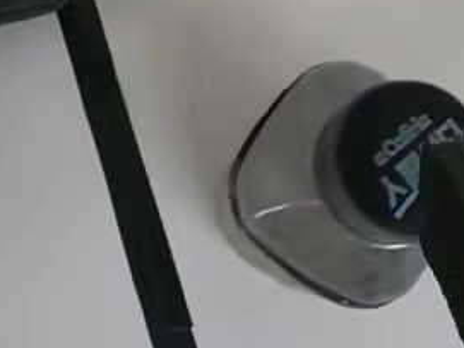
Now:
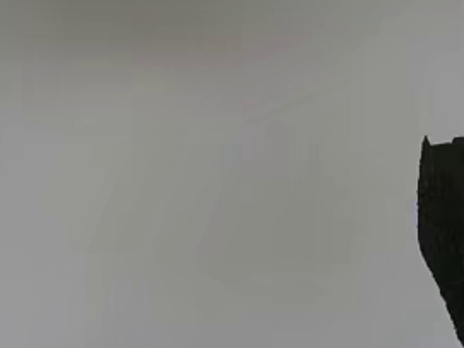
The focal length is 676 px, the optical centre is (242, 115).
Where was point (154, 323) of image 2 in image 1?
out of view
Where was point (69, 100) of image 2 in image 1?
out of view
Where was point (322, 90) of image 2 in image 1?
out of view
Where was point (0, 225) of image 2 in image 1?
out of view
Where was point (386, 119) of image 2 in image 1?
out of view
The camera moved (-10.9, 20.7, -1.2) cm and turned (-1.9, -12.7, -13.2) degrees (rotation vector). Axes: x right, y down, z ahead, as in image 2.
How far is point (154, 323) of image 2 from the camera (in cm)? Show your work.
Match in image 1: out of view, so can't triangulate
Depth: about 28.9 cm
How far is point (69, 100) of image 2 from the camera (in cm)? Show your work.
Match in image 1: out of view, so can't triangulate
Depth: about 30.6 cm
